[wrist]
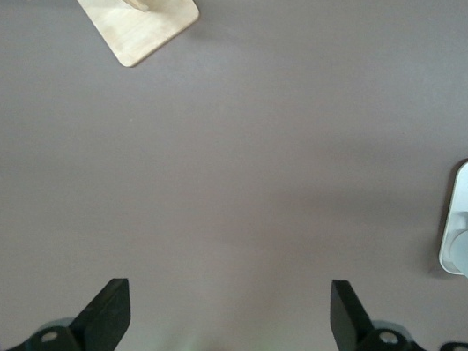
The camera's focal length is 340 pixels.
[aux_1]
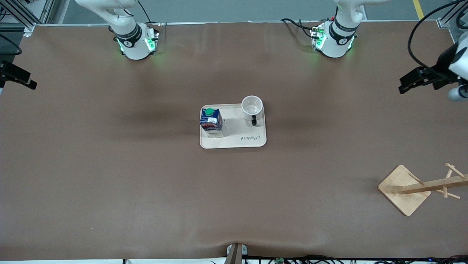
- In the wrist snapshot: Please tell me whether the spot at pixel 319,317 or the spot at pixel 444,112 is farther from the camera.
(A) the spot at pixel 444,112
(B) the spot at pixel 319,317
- (B) the spot at pixel 319,317
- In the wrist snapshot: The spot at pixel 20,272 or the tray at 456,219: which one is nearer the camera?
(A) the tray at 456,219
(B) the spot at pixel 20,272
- (A) the tray at 456,219
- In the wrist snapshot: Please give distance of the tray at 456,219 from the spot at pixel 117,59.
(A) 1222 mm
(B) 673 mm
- (B) 673 mm
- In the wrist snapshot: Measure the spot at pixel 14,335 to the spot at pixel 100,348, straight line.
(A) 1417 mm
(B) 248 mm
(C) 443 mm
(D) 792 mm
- (D) 792 mm
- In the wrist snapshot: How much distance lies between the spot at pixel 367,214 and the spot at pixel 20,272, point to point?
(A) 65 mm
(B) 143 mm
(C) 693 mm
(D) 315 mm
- (C) 693 mm
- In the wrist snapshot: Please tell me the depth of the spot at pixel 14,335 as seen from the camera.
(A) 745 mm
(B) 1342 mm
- (A) 745 mm
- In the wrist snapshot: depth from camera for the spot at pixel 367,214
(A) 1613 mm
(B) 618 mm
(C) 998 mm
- (B) 618 mm
